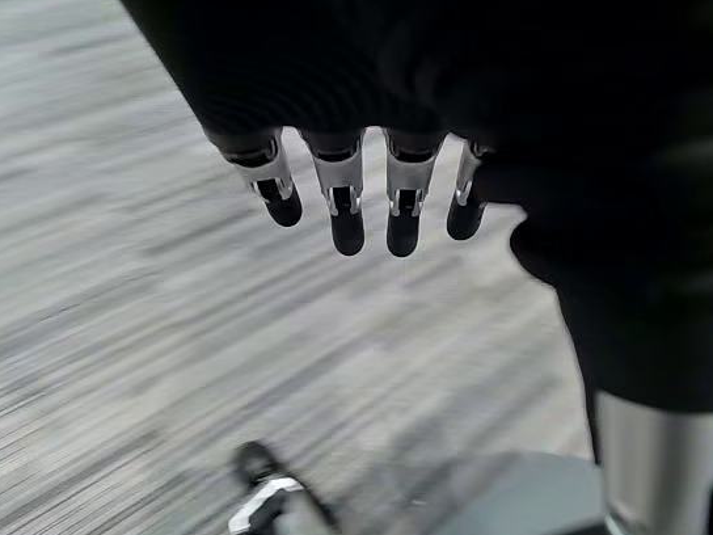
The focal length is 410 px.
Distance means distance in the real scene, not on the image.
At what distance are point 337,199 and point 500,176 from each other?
11.2cm

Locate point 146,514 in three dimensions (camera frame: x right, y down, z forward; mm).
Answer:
(-279, 329, 538)

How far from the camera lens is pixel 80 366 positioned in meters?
0.60

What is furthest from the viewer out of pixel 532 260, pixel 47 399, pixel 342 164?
pixel 47 399

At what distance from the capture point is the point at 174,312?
2.132ft

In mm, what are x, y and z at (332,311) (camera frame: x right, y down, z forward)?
(-41, 75, 695)

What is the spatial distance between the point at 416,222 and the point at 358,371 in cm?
50.6

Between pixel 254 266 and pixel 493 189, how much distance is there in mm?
668

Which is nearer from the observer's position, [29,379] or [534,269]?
[534,269]

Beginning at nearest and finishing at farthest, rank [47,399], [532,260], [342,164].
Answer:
[532,260] → [342,164] → [47,399]

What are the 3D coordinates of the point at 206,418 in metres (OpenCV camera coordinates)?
(-0.217, 0.221, 0.594)

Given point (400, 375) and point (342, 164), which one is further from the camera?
point (400, 375)

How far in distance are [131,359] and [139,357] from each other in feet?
0.04

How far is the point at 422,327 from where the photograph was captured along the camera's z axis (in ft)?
2.35

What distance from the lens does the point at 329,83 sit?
72 millimetres

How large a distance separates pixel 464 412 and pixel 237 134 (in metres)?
0.67

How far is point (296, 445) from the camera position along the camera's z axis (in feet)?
1.96

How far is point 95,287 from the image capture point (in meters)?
0.65

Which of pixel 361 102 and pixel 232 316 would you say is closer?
pixel 361 102

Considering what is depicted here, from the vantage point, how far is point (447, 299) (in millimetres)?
750

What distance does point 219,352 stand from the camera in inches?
25.03

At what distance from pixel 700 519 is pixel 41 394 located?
72.3 cm

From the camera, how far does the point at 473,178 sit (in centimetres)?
6.6
